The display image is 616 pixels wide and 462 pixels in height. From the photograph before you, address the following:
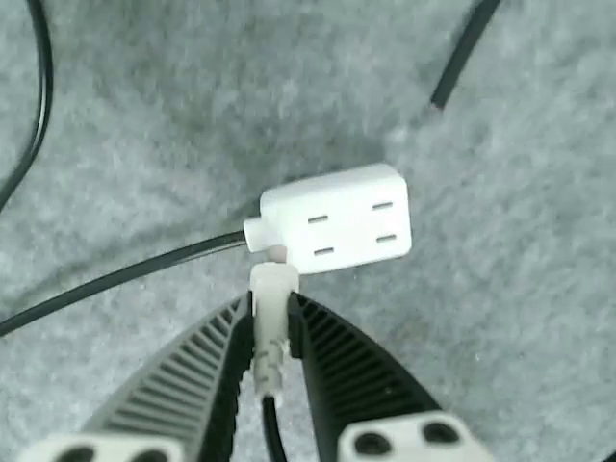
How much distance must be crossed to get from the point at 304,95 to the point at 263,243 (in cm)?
5.4

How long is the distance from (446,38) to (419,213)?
0.207ft

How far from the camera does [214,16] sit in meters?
0.141

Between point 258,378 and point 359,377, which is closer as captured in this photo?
point 359,377

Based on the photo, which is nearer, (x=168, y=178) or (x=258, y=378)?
(x=258, y=378)

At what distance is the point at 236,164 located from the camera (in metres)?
0.161

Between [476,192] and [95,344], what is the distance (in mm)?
173

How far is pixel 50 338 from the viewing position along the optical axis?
190mm

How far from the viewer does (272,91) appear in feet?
0.495

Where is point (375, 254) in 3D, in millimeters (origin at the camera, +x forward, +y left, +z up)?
(158, -25, -8)

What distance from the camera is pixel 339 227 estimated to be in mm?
153

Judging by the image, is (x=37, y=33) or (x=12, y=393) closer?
(x=37, y=33)

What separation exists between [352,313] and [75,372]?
12.8cm

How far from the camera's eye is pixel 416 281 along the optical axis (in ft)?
0.609

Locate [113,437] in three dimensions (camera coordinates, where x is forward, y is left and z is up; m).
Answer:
(0.073, 0.032, -0.034)

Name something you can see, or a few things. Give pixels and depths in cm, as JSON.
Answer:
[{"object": "white outlet block", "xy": [337, 225], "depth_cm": 15.2}, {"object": "white two-prong plug", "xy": [272, 289], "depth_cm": 12.9}]

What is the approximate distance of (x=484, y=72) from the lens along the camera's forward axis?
152 mm

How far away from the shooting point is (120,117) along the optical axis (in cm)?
15.3
